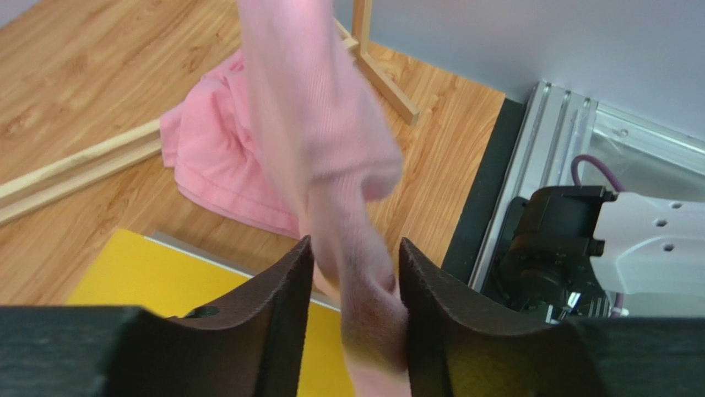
lateral correction for the shirt at (219, 161) - left by 6.6 in
the shirt at (219, 161) depth along approach from the gripper tips - 9.0 in
